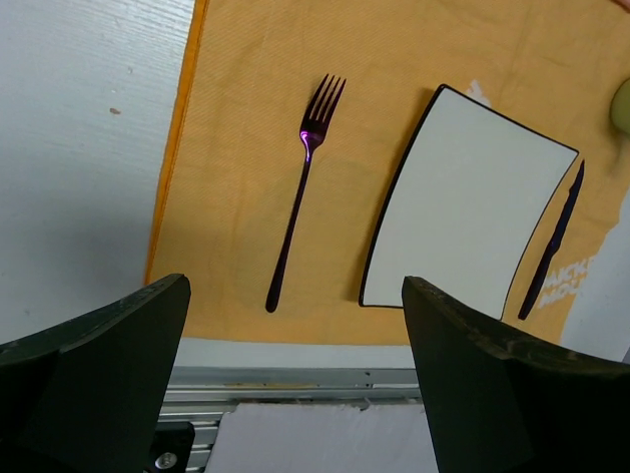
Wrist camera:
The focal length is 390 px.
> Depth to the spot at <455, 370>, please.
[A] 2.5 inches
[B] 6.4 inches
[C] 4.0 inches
C
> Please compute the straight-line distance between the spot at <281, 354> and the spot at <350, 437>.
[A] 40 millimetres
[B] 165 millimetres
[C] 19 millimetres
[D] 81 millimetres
B
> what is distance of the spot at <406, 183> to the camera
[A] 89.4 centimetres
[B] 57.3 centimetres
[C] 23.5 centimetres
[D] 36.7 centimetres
D
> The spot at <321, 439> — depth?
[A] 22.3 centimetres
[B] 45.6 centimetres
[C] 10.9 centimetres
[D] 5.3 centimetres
B
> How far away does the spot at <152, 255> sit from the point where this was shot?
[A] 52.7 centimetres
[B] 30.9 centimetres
B
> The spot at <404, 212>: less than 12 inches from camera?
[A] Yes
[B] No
B
